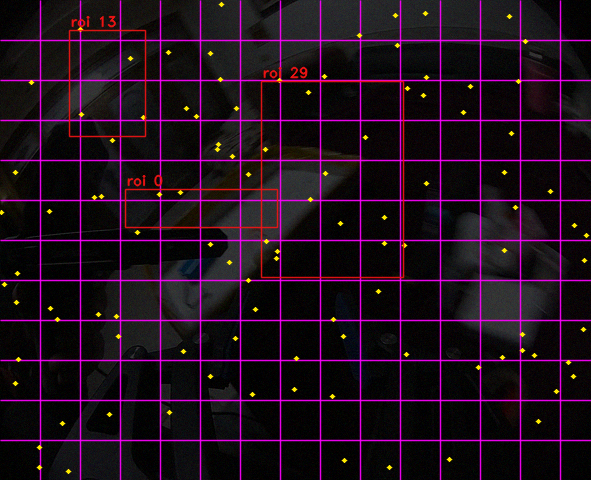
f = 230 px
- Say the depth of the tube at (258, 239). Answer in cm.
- The camera is 28.0 cm from the tube at (258, 239).
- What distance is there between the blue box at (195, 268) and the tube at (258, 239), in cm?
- Approximately 8.7 cm.
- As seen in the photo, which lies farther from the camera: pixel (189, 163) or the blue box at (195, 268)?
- Pixel (189, 163) is deeper.
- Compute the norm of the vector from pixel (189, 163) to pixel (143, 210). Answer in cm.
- It's about 90.4 cm.
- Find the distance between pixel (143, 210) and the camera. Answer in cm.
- It's roughly 250.0 cm from the lens.
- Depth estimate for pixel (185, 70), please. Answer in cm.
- Around 218.7 cm.
